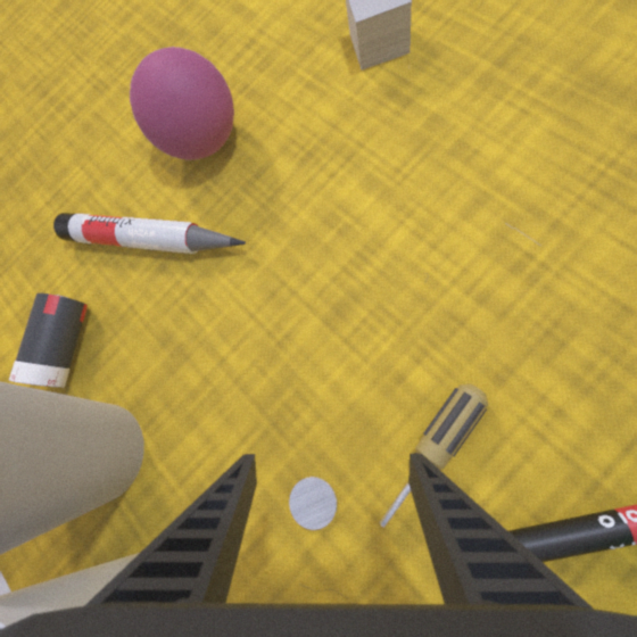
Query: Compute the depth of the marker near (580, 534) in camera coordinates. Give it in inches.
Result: Maybe 5.8 in.
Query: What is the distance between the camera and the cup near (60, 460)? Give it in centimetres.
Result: Approximately 14.8 cm.
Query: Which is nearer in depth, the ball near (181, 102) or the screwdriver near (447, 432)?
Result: It looks like the screwdriver is nearer.
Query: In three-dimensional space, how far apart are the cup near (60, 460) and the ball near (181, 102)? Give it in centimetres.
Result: It's about 17.6 cm.
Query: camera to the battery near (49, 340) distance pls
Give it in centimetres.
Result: Around 21.0 cm.
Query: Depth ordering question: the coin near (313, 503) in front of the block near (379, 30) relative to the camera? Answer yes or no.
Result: Yes.
